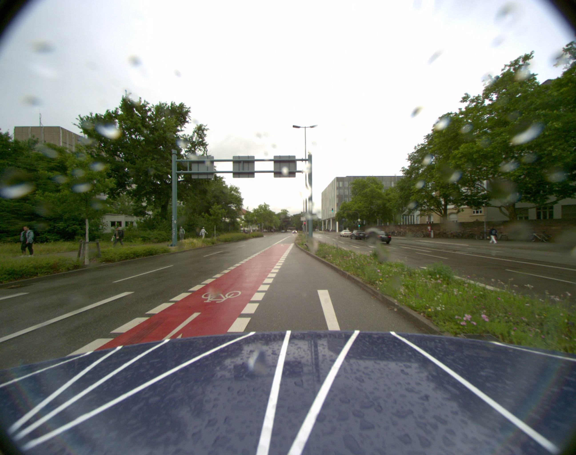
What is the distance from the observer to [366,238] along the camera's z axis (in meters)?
26.5

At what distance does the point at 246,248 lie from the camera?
17974mm

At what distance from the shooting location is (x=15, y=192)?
15629 millimetres

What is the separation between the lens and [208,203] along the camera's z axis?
40190 millimetres

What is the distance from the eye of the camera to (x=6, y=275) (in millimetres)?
6436

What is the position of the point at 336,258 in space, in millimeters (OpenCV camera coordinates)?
(2198, 1367, 9478)

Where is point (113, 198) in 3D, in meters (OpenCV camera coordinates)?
(-23.77, -4.16, 27.37)

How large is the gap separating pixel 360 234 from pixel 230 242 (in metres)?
19.2

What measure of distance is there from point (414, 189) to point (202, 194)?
3095 cm

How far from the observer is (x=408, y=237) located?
34727 millimetres

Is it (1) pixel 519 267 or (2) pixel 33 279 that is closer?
(2) pixel 33 279

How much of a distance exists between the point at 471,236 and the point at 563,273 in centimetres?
2101

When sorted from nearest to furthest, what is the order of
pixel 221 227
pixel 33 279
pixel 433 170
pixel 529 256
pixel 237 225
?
1. pixel 33 279
2. pixel 529 256
3. pixel 433 170
4. pixel 221 227
5. pixel 237 225

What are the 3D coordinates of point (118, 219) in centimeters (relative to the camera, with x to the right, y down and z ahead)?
(-2981, -176, 3528)

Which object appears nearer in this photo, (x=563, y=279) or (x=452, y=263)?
(x=563, y=279)

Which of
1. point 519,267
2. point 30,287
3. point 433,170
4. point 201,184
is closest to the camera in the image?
point 30,287

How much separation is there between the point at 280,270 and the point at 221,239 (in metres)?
17.7

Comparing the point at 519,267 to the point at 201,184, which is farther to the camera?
the point at 201,184

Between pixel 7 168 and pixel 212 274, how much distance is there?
2667 cm

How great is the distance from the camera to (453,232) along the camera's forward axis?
90.7ft

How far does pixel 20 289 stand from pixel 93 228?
13608 millimetres

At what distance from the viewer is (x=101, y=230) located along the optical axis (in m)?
19.1

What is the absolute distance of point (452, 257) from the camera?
12346 millimetres
